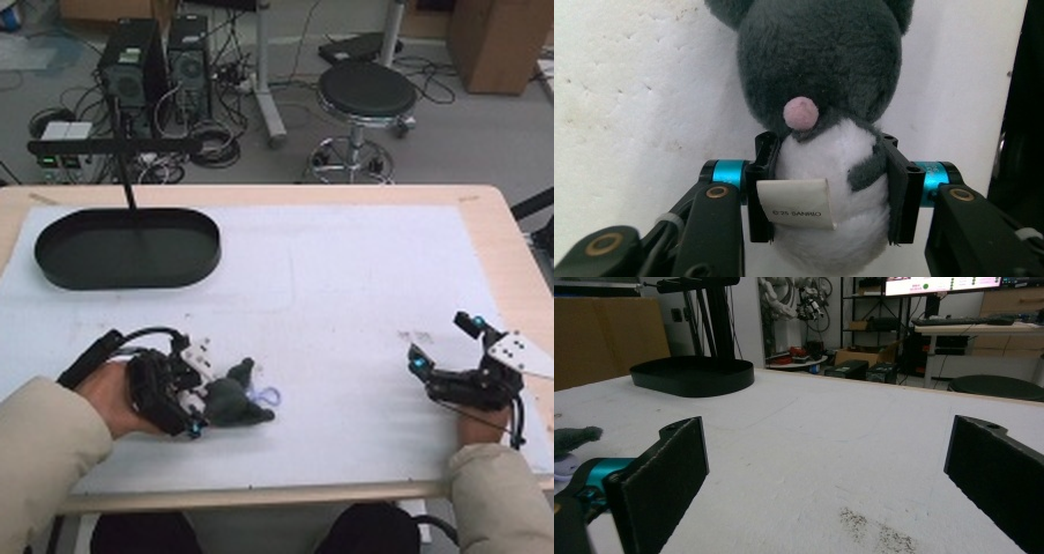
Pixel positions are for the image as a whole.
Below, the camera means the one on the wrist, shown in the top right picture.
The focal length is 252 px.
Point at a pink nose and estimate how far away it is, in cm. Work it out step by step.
Position in the image: (803, 112)
Edge pixels: (783, 113), (817, 113)
Apparent size = 817 - 783 = 34 px
Real size ≈ 1.0 cm
Depth = focal length * real size / apparent size = 252 * 1.0 / 34 = 7.4 cm
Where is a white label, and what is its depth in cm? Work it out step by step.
Position in the image: (797, 202)
Edge pixels: (760, 204), (830, 204)
Apparent size = 830 - 760 = 70 px
Real size ≈ 2.1 cm
Depth = focal length * real size / apparent size = 252 * 2.1 / 70 = 7.6 cm
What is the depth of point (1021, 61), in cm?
13.2
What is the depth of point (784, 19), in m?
0.088
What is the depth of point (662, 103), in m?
0.124
